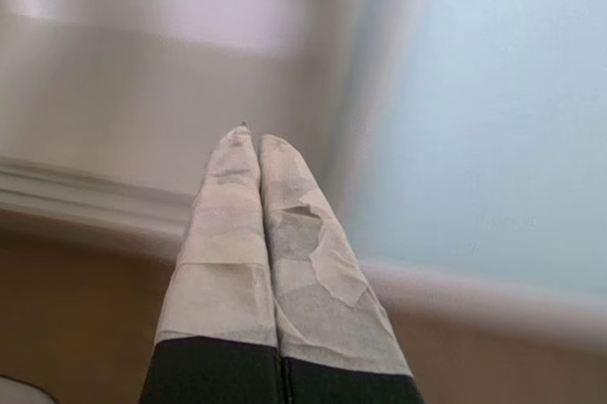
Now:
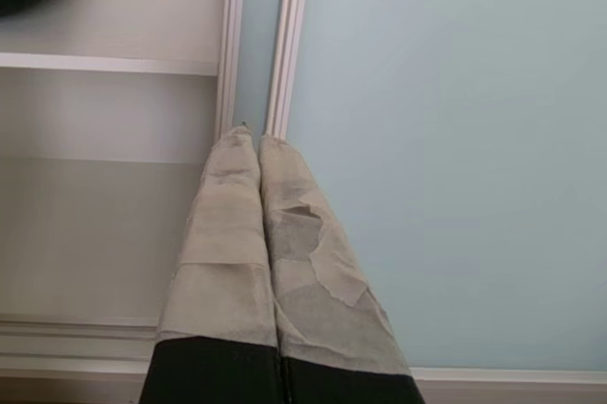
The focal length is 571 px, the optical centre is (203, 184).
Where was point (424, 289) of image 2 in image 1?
[506, 218]
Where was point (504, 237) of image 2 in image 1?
[599, 182]
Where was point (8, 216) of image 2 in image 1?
[126, 92]
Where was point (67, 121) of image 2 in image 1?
[188, 5]
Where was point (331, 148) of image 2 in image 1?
[443, 77]
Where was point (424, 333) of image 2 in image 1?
[497, 256]
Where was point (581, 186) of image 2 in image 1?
out of view
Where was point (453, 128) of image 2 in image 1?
[570, 74]
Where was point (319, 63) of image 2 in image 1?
out of view
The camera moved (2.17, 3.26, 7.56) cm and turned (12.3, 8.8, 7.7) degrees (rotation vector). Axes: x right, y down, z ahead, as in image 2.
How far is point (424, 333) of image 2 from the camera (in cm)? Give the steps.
Match in image 1: (497, 256)
Lens distortion: small
Without the rotation = (497, 256) rotated by (-12.3, -8.8, -7.7) degrees = (418, 342)
Parallax in y = 342 − 333 = 9 px, too small to triangulate
Depth by eye ≈ 77.3 cm
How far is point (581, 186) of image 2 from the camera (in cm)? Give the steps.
Match in image 1: out of view, so can't triangulate
Depth by eye ≈ 63.6 cm
